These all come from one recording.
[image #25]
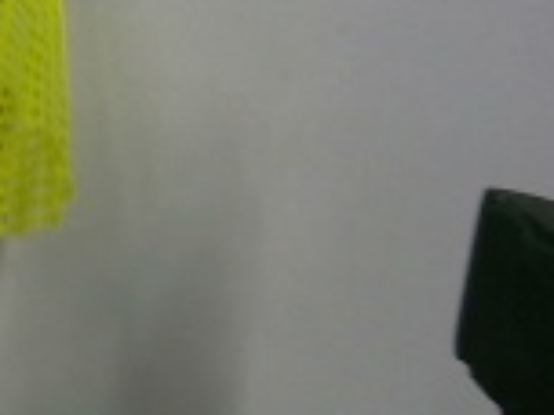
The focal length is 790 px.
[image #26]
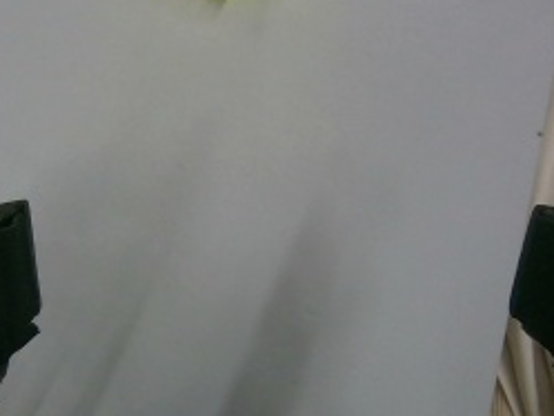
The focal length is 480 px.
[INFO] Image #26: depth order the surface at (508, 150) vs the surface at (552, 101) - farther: the surface at (552, 101)
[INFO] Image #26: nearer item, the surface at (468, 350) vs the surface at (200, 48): the surface at (468, 350)
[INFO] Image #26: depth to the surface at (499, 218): 22.0 cm
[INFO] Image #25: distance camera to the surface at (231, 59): 16.1 cm
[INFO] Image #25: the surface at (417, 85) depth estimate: 17.4 cm
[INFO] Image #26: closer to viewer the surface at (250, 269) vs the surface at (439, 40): the surface at (250, 269)
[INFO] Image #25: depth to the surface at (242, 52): 16.2 cm
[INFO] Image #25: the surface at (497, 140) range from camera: 17.8 cm
